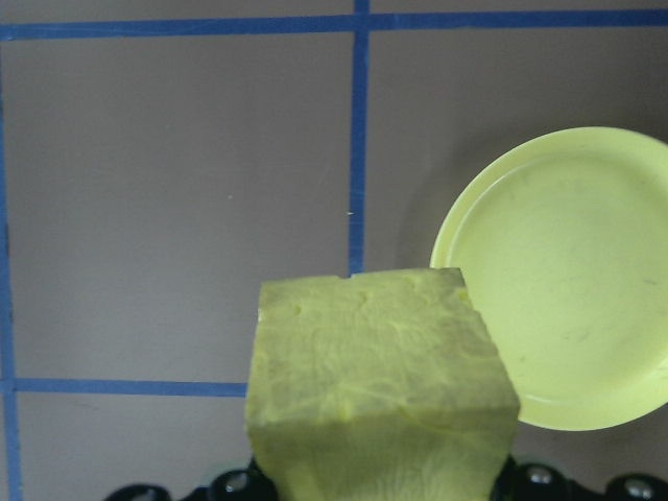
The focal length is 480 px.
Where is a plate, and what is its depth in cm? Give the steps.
Pixel: (569, 283)
Edges: (549, 134), (549, 428)
Apparent span = 428 − 134 = 294 px
Physical span ≈ 18.2 cm
Depth = focal length × physical span / apparent span = 480 × 18.2 / 294 = 29.7 cm
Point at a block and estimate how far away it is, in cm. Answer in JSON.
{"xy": [380, 380], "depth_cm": 10.9}
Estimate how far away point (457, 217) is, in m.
0.30
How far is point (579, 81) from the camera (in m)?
0.30
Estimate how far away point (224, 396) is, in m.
0.33
